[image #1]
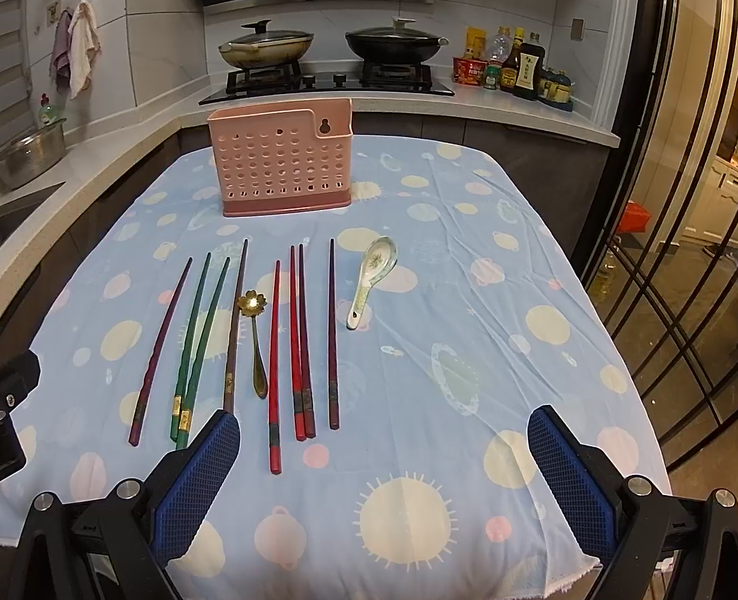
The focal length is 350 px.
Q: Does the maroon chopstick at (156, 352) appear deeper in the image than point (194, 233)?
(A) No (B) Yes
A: (A) No
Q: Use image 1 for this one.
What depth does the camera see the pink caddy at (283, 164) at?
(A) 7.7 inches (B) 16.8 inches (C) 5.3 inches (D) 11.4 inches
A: (B) 16.8 inches
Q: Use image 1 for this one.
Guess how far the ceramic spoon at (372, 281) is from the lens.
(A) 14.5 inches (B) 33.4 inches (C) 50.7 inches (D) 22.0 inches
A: (A) 14.5 inches
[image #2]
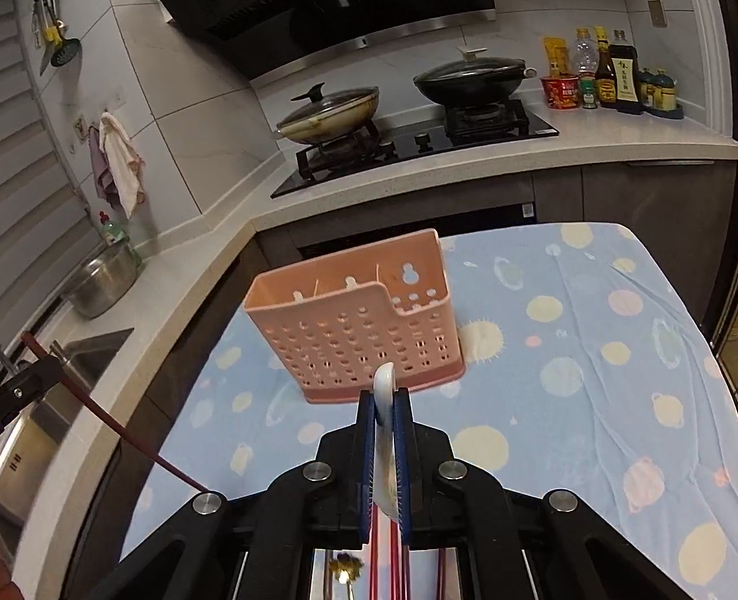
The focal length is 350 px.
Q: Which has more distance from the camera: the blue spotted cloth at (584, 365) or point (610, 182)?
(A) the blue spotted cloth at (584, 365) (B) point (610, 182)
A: (B) point (610, 182)
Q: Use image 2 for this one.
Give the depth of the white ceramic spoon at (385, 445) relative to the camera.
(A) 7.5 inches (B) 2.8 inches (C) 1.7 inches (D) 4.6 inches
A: (D) 4.6 inches
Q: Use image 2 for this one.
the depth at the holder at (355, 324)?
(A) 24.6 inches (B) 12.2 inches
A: (B) 12.2 inches
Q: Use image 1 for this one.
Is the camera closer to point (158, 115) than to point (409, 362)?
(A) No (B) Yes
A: (A) No
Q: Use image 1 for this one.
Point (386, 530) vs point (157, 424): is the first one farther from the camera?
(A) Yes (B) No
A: (B) No
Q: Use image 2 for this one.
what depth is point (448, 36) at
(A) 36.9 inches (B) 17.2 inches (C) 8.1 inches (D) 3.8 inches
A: (A) 36.9 inches
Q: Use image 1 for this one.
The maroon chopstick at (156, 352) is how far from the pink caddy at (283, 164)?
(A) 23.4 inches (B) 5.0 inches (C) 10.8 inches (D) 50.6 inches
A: (C) 10.8 inches
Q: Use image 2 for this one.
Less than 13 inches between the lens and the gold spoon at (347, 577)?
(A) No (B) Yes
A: (B) Yes
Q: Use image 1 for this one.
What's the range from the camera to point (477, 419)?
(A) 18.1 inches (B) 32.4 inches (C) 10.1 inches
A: (C) 10.1 inches
